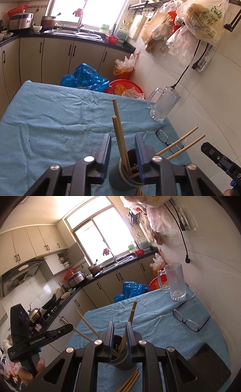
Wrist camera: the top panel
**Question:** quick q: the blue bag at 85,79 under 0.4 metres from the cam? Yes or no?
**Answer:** no

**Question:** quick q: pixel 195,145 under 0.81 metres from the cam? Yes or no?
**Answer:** yes

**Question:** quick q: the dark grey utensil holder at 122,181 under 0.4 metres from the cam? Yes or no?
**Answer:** yes

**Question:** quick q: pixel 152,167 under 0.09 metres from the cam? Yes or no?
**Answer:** yes

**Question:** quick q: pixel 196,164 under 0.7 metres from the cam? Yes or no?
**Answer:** yes

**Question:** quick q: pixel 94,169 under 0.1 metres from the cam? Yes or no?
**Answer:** yes

